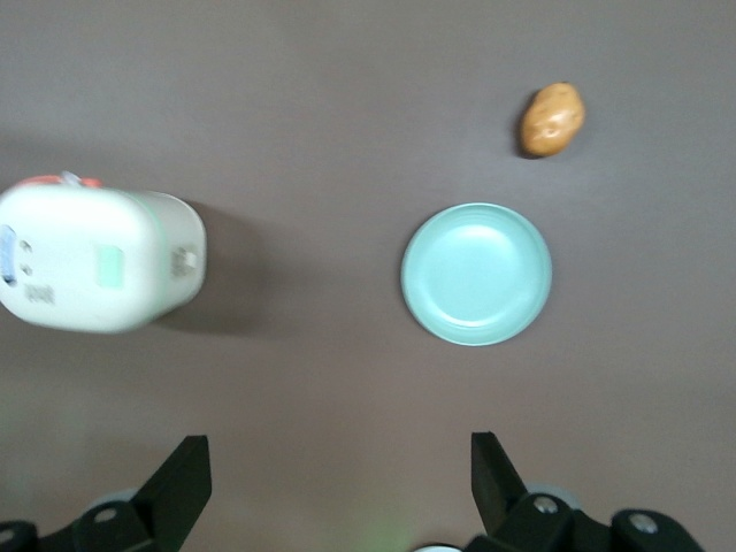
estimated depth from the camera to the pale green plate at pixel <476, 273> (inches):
23.9
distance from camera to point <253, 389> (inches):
26.1
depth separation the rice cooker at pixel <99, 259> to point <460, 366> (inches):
7.1
